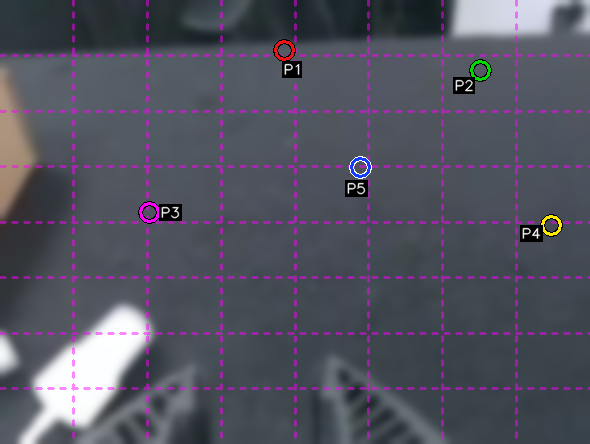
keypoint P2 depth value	377 mm.
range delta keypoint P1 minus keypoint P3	99 mm.
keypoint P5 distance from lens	323 mm.
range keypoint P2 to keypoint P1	105 mm.
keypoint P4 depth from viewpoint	289 mm.
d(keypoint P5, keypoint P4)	84 mm.
